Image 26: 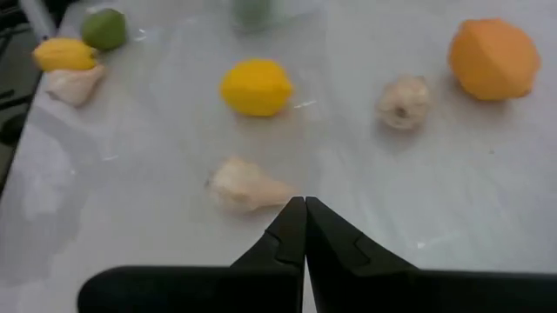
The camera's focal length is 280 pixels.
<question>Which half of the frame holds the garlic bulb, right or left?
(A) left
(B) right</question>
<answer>A</answer>
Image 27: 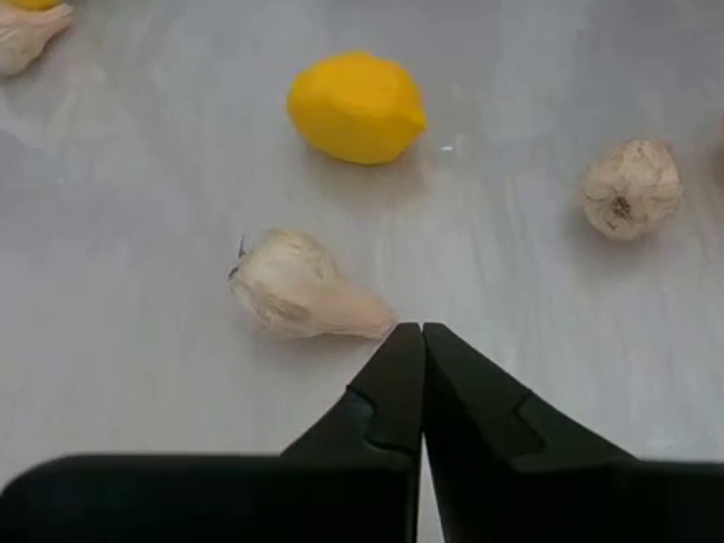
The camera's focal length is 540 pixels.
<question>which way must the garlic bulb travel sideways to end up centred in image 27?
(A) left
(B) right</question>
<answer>B</answer>
